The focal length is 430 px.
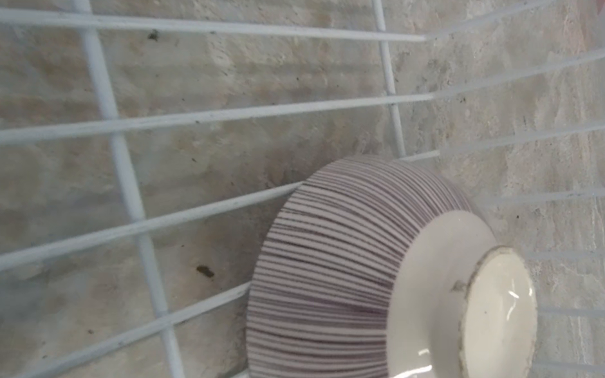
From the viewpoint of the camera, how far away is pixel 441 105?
0.801 ft

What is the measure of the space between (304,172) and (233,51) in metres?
0.051

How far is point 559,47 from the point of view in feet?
1.114

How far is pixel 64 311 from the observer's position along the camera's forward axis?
5.54 inches

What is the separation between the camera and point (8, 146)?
137mm

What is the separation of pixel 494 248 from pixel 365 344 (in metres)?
0.048

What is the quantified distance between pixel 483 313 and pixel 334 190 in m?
0.058

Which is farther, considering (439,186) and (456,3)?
(456,3)

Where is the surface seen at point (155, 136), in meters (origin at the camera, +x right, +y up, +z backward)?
(-0.046, 0.016, -0.158)

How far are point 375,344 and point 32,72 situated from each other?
0.119 meters

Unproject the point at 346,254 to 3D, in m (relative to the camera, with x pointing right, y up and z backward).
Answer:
(0.014, -0.018, -0.125)

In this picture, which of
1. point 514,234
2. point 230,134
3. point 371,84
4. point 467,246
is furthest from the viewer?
point 514,234

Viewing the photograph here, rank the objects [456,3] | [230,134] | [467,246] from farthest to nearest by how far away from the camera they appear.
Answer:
[456,3], [230,134], [467,246]

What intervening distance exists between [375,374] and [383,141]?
12.1cm

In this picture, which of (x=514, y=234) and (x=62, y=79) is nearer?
(x=62, y=79)

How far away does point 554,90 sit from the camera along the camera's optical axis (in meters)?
0.330

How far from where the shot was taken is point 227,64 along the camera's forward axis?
172 mm

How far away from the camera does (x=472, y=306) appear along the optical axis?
115 mm

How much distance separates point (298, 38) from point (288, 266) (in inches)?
3.96

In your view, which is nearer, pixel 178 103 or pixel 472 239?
pixel 472 239

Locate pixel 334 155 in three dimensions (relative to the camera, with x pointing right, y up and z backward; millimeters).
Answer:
(16, 14, -198)

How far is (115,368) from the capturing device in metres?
0.146

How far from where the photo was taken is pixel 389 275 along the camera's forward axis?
0.393 ft
